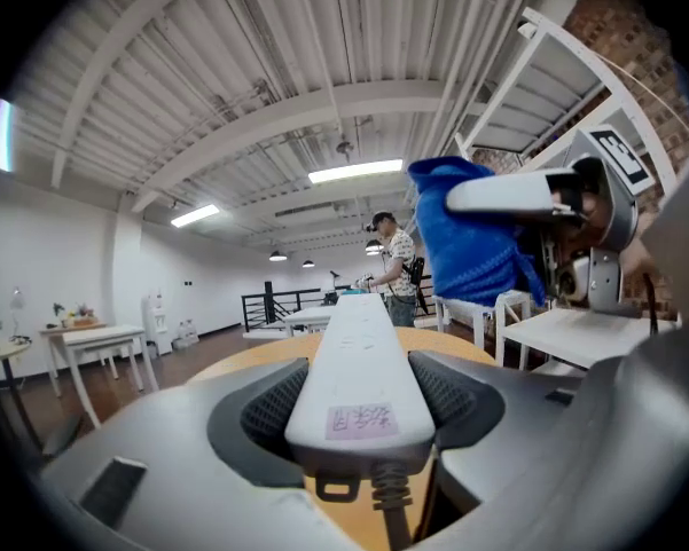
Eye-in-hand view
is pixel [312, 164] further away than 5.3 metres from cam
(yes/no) no
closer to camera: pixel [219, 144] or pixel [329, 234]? I'd say pixel [219, 144].
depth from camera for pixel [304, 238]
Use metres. About 4.66 metres.
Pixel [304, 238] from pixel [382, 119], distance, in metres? I get 3.52 metres.
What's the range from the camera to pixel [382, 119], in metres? 1.60 metres or so.
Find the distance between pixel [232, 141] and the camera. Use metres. About 1.34 metres from the camera.
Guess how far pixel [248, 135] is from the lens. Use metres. It's 1.33 metres away.
